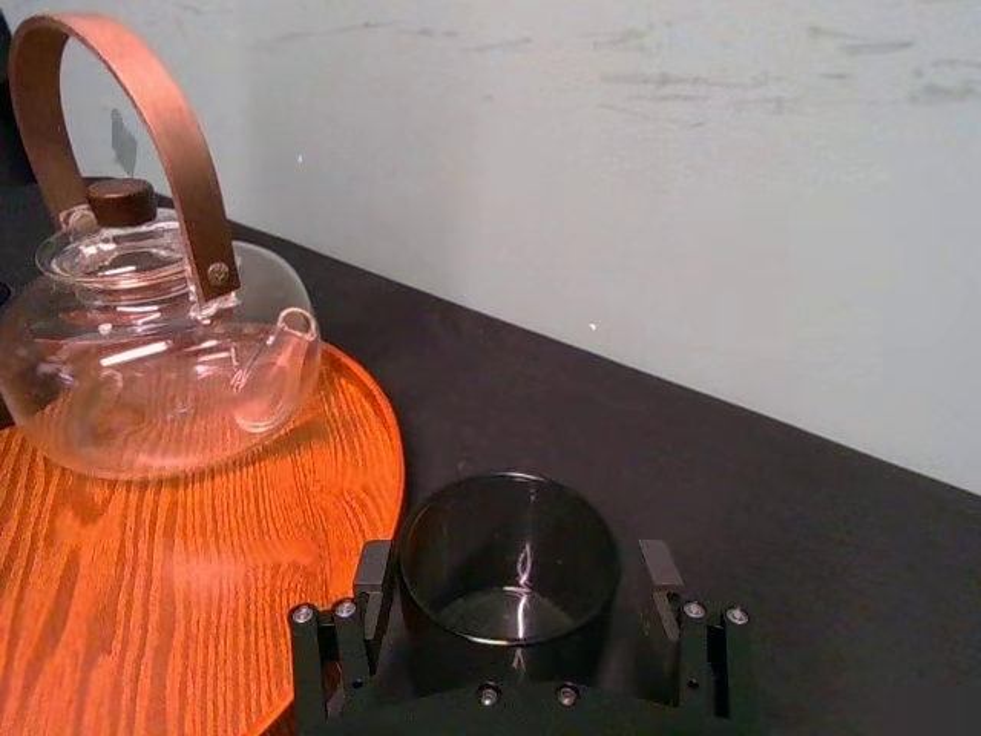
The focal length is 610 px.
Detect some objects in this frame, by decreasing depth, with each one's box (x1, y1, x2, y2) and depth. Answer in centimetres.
1. glass teapot: [0, 14, 320, 478], 24.9 cm
2. round wooden tray: [0, 345, 405, 736], 22.0 cm

